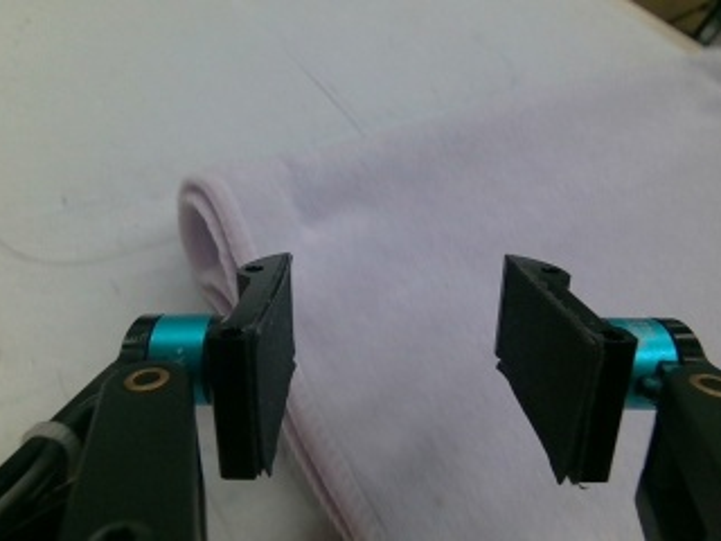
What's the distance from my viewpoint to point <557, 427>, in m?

About 0.082 m

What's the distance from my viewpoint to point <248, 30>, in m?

About 0.250 m

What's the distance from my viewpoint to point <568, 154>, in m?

About 0.253 m

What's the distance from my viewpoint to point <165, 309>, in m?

About 0.144 m

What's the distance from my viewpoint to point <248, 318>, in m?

About 0.075 m

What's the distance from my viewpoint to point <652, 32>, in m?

About 0.403 m

